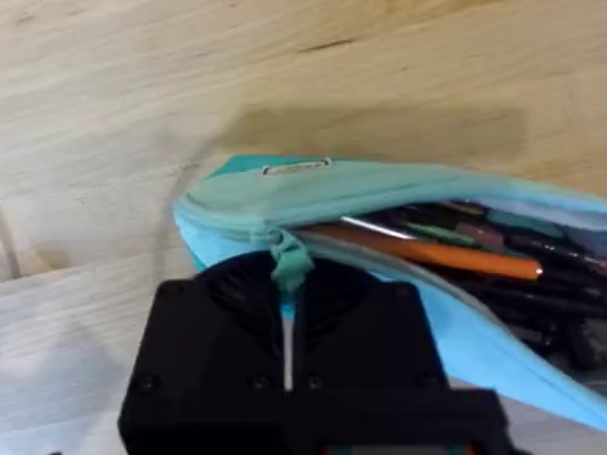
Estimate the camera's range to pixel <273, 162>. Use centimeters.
24.6 centimeters or so.

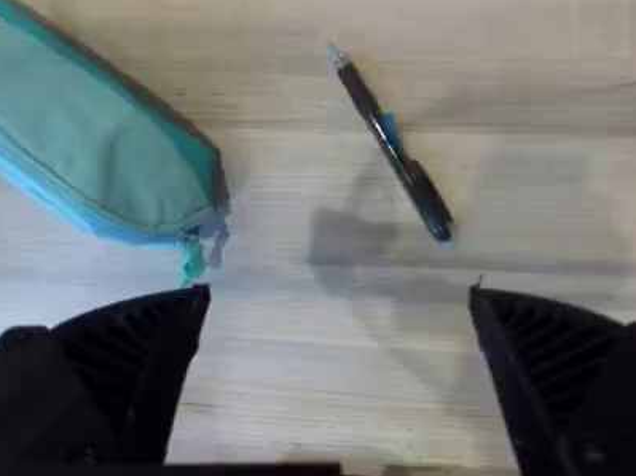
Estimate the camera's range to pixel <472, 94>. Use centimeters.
36.6 centimeters or so.

